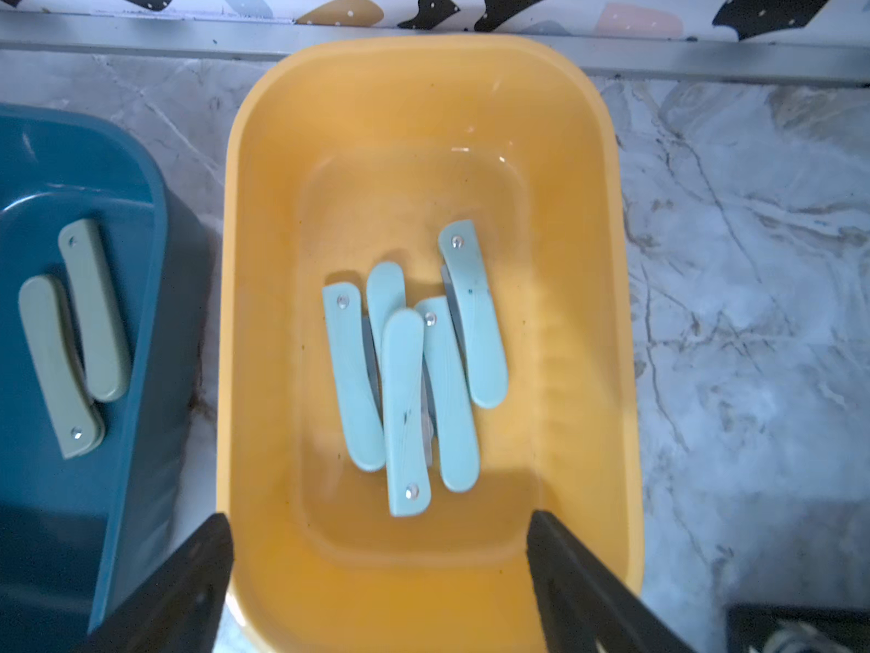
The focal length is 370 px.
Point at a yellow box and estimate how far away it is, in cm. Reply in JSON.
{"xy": [387, 138], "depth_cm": 21.3}
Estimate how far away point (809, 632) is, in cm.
17.0
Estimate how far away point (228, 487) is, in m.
0.14
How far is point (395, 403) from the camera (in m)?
0.19
